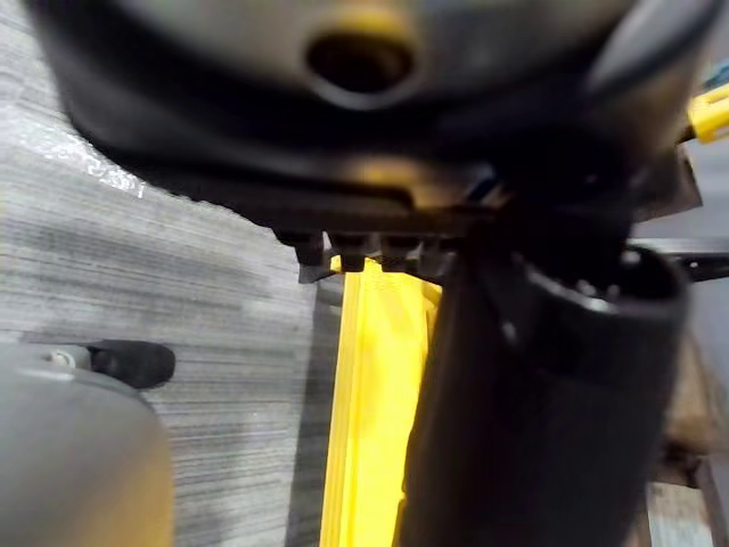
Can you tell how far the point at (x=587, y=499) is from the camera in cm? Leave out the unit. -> 4.7
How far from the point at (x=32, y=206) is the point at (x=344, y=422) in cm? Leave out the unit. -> 55.2
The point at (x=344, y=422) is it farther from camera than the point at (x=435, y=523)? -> Yep
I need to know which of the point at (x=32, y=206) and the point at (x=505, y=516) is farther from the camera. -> point at (x=32, y=206)
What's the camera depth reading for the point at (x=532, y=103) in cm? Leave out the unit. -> 4.3
